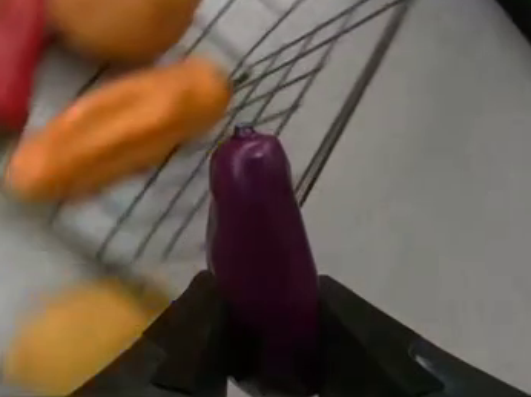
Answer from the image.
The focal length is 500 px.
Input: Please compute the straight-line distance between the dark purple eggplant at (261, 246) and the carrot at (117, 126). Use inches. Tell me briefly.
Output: approx 6.0 inches
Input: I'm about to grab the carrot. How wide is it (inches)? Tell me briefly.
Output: That'd be about 1.6 inches.
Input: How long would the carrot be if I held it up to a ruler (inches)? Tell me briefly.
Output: Maybe 4.8 inches.
